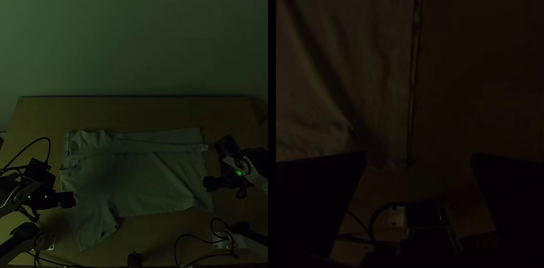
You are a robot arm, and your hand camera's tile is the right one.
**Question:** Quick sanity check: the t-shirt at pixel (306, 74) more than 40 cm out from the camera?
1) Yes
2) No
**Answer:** 2) No

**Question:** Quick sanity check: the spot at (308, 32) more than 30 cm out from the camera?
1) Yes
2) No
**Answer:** 2) No

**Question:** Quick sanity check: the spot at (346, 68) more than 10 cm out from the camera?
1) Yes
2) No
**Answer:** 1) Yes

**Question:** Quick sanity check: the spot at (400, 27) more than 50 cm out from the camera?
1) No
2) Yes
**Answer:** 1) No

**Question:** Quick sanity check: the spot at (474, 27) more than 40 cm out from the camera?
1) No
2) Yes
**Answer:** 1) No

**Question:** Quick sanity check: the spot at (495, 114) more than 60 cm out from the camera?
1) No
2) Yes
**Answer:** 1) No

